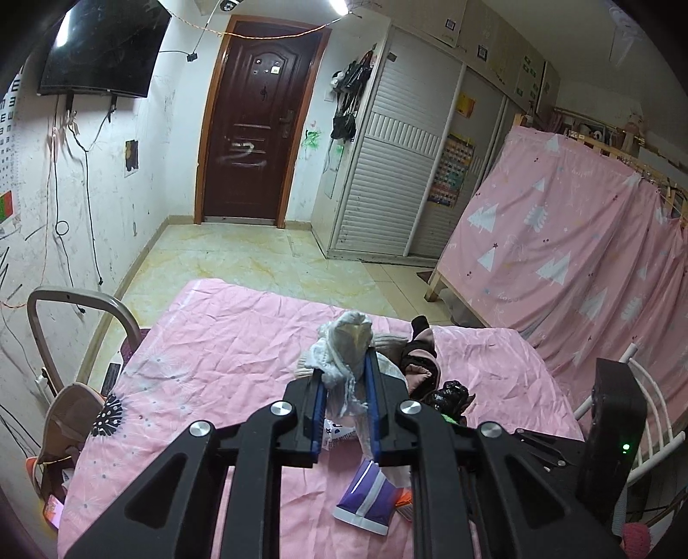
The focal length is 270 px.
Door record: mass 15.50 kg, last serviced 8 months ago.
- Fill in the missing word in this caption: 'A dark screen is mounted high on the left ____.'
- Wall
- Could you estimate how far point 222,175 is from the camera?
- 2072 mm.
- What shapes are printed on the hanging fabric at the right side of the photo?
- The hanging fabric is printed with pale, simple tree shapes.
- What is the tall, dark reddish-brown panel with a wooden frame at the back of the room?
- It is a closed door.
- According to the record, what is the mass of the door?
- The door's mass is recorded as 15.50 kg.
